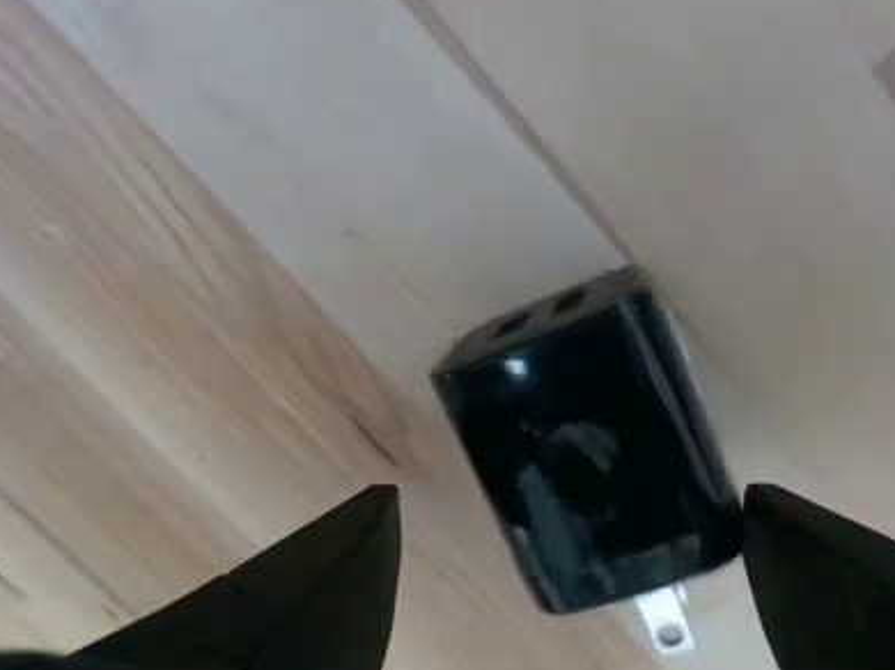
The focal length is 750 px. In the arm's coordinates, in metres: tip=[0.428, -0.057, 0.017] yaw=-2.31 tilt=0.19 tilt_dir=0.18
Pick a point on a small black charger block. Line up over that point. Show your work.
Small black charger block: pixel (563, 384)
Spot straight below the gripper: (578, 520)
Error right in the image ≈ -0.002 m
Error up in the image ≈ 0.023 m
Image right, in the arm's axes = (cos(yaw), sin(yaw)) = (cos(-2.31), sin(-2.31)) = (-0.674, -0.739)
Image up, in the arm's axes = (-sin(yaw), cos(yaw)) = (0.739, -0.674)
Move = error right · image right + error up · image up = -0.002 · (-0.674, -0.739) + 0.023 · (0.739, -0.674) = (0.018, -0.014) m
Target = tip + move = (0.428, -0.057) + (0.018, -0.014) = (0.446, -0.071) m
Length of the move = √(0.018² + (-0.014)²) = 0.023 m
Lined up before the move (within 0.02 m)? 0.023 ≥ 0.02, so no
